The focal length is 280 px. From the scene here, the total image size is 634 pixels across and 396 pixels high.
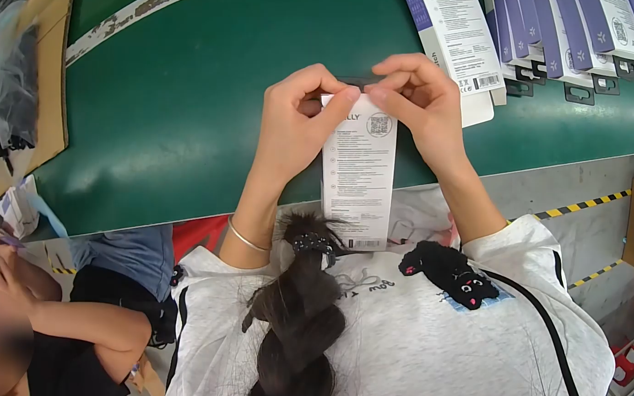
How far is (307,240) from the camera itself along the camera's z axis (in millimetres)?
248

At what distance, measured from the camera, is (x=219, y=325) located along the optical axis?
230 mm

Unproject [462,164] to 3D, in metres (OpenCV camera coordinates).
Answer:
(0.139, -0.032, 0.242)

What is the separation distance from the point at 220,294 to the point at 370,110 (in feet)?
0.77

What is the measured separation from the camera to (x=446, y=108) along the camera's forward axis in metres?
0.22

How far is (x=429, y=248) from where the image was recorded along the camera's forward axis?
247mm

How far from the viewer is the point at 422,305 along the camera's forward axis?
187mm

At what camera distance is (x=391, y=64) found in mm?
213

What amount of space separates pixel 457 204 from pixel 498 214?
6.5 cm

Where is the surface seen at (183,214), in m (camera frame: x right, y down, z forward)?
(-0.180, 0.023, 0.350)

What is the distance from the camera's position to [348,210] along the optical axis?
0.985 feet

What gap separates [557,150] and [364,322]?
0.36 metres

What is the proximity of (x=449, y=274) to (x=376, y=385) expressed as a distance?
0.11 metres

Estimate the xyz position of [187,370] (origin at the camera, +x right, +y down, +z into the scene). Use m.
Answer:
(-0.101, 0.129, 0.168)

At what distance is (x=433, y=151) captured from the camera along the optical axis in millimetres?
229

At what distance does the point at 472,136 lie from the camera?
0.977 feet

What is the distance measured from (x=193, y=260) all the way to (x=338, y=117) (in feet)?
0.82
